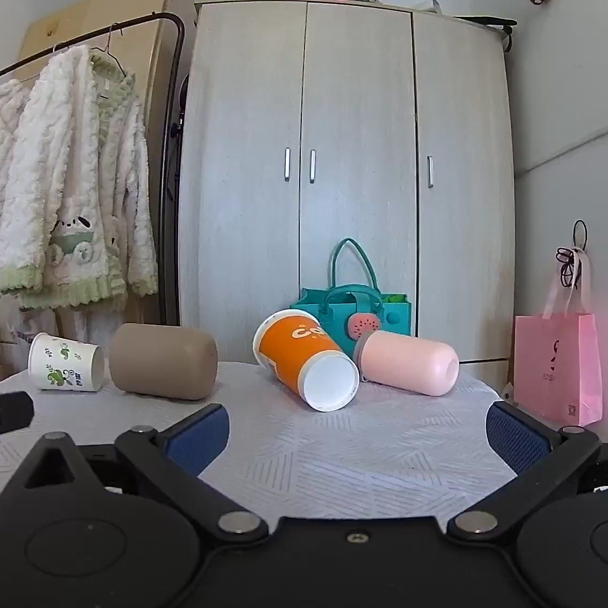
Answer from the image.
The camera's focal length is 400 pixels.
**Question:** After turning the image a quarter turn counterclockwise, would the white cup near (59, 364) sit below or above the teal handbag?
**Answer:** below

**Question:** If you packed items into a bag while scanning the picture left to right, would the white cup near (59, 364) go in after the teal handbag?
**Answer:** no

**Question:** With the camera turning leftward, would whatever is at the centre of the current view leave the shot later or earlier than the pink cup near (403, 362)?
**Answer:** later

